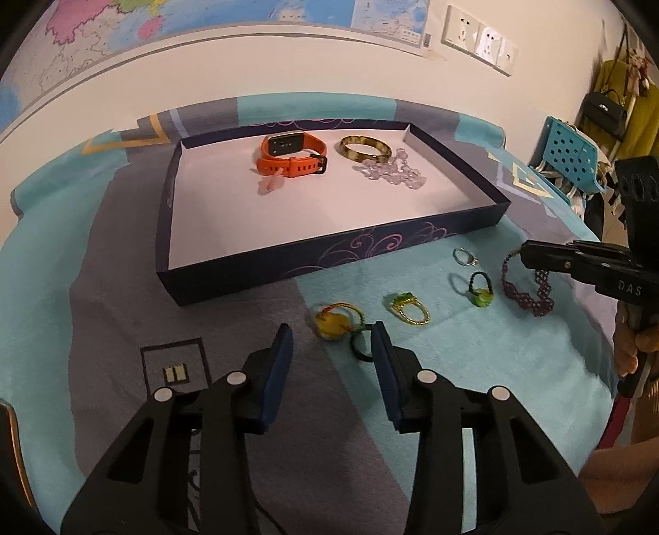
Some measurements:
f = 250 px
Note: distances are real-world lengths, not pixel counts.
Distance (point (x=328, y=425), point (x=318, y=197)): 16.8 cm
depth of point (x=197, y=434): 8.7 cm
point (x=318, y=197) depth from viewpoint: 20.5 cm
